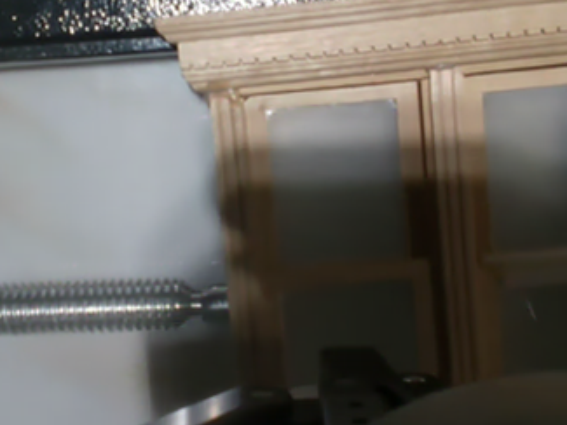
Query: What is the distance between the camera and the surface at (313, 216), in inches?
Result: 10 inches
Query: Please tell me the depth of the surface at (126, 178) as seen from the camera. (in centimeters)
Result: 25 centimeters
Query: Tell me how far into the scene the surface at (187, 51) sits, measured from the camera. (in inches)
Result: 9 inches
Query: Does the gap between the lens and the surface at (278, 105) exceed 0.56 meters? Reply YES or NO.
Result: NO
